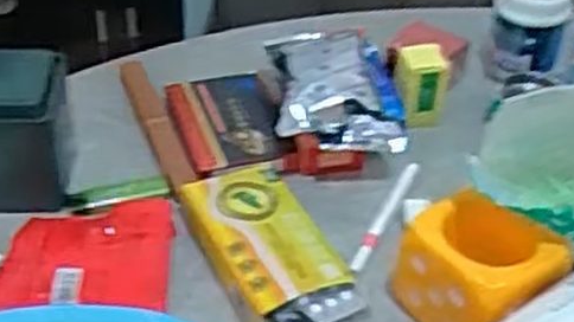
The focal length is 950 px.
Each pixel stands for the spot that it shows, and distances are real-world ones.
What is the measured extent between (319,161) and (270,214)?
0.106 meters

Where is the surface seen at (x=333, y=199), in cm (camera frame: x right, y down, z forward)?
(3.7, 3.2, 79.6)

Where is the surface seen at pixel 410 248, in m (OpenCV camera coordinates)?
(0.080, 0.057, 0.642)

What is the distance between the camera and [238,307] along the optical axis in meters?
0.663

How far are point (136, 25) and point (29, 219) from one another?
0.445 metres

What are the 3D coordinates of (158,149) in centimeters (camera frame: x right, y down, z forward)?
(-11.4, -1.0, 84.3)

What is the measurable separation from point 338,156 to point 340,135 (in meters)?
0.038

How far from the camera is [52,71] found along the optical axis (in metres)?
0.756

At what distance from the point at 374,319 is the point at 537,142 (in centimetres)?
16.4

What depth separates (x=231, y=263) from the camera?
67.9 centimetres

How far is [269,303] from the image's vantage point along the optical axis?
0.646m

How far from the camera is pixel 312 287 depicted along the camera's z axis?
656 mm

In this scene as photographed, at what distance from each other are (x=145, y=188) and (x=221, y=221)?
87 mm

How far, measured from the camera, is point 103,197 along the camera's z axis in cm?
76.0

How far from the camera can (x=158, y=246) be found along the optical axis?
69.6 centimetres

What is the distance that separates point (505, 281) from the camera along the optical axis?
618 millimetres

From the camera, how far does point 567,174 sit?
0.695m
